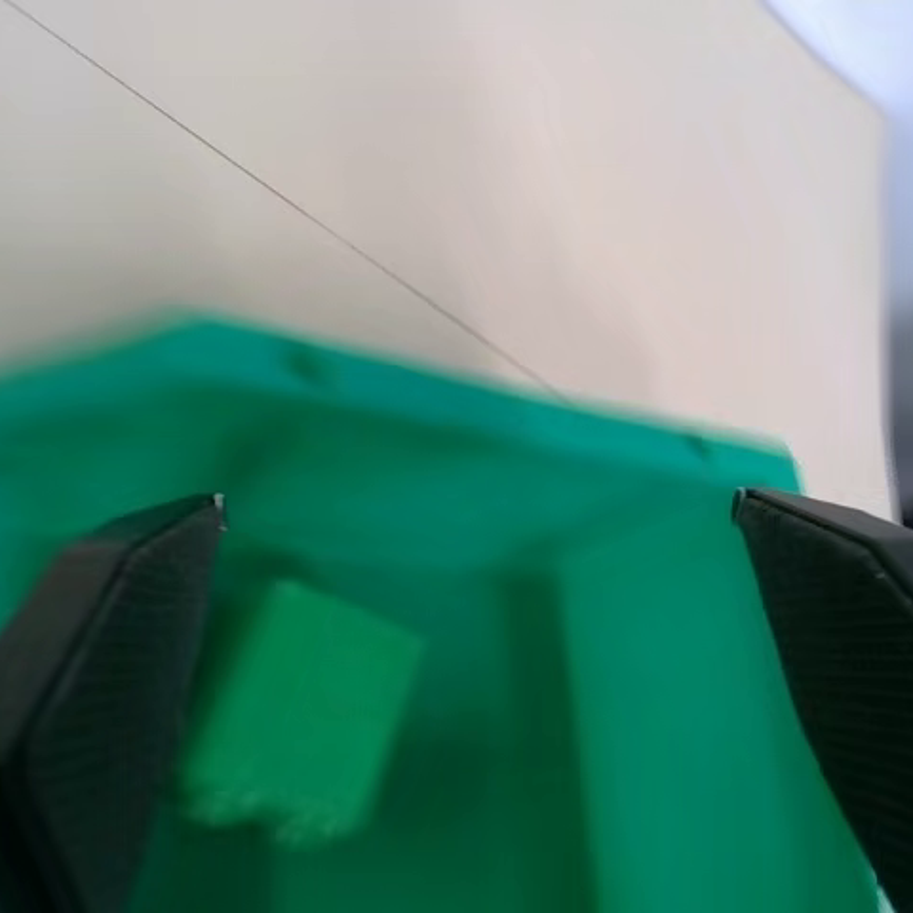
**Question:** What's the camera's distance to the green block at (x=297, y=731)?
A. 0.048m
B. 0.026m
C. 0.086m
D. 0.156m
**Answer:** D

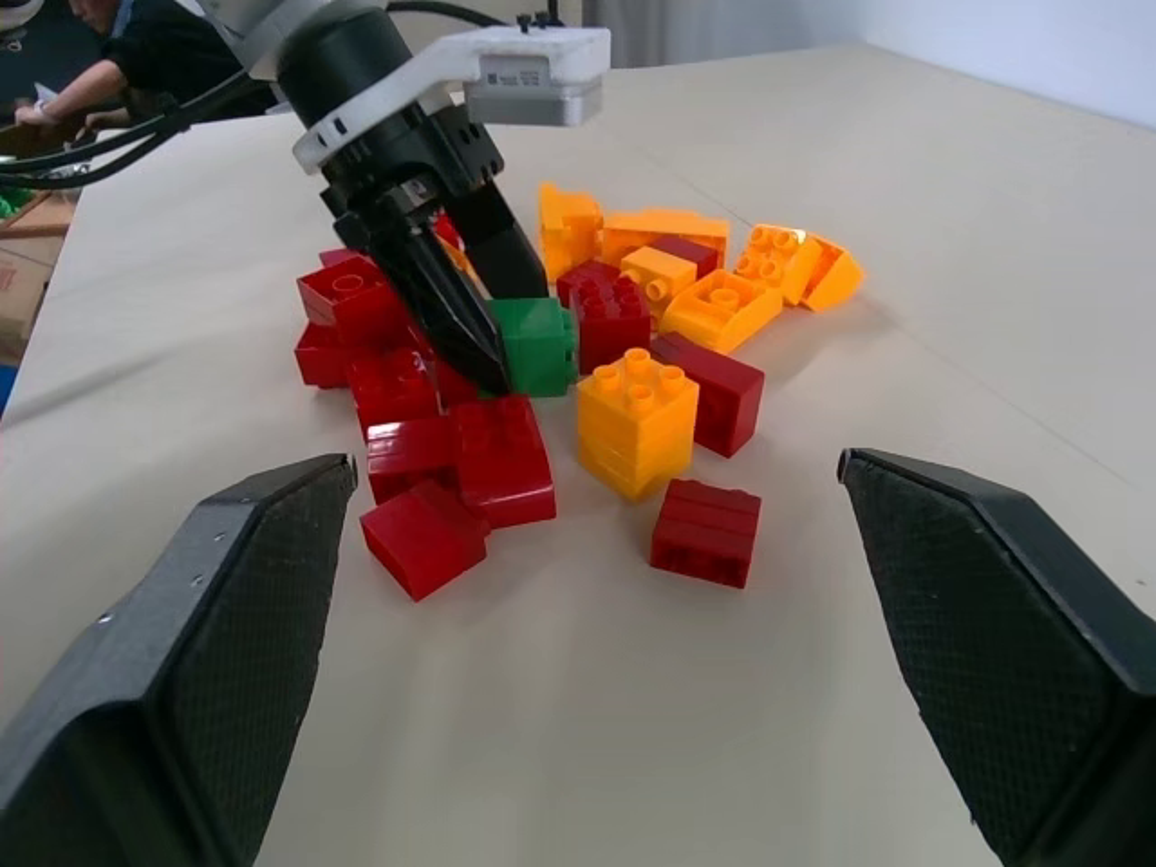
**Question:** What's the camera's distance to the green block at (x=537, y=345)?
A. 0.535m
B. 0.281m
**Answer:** B

